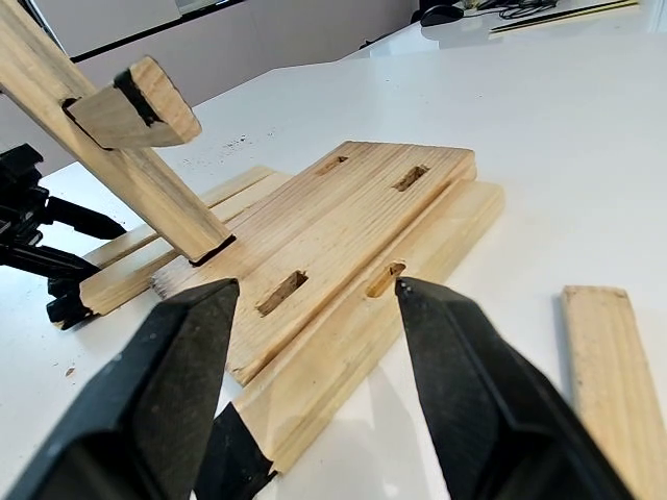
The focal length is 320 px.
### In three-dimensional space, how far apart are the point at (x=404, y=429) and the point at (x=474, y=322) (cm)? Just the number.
8.1

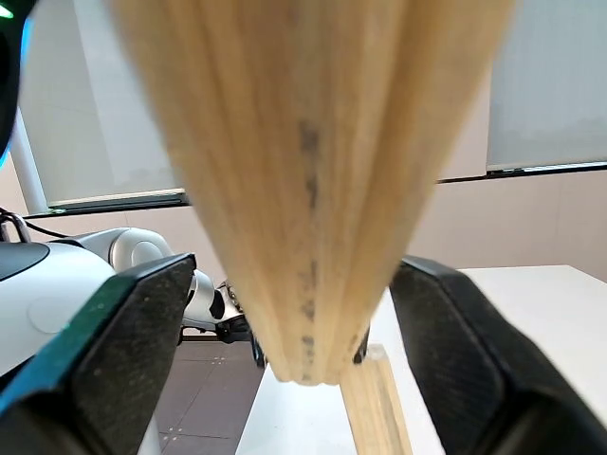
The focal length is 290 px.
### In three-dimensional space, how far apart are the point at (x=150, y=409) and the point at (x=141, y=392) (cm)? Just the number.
0.7

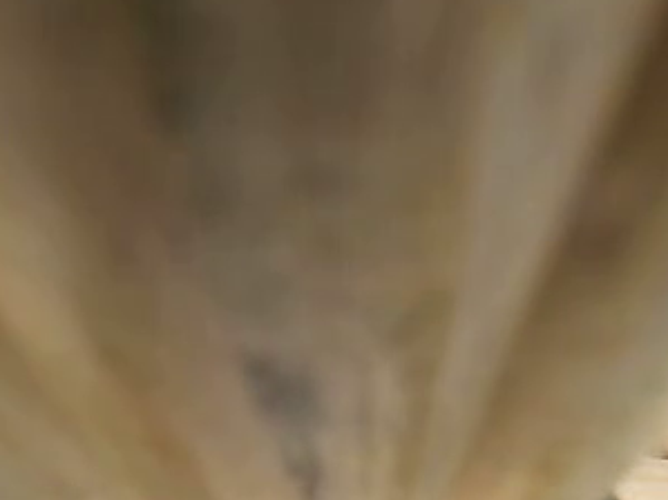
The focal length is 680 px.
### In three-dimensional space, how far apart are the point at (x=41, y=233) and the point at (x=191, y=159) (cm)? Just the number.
1.0

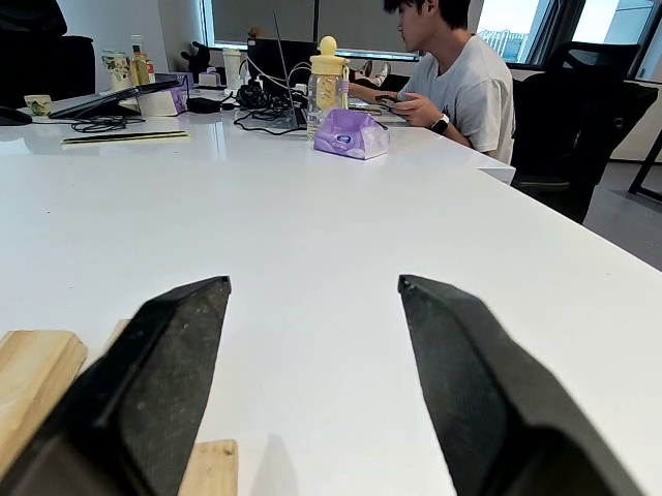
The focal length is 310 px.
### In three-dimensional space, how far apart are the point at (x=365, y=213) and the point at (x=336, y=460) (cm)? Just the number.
26.9

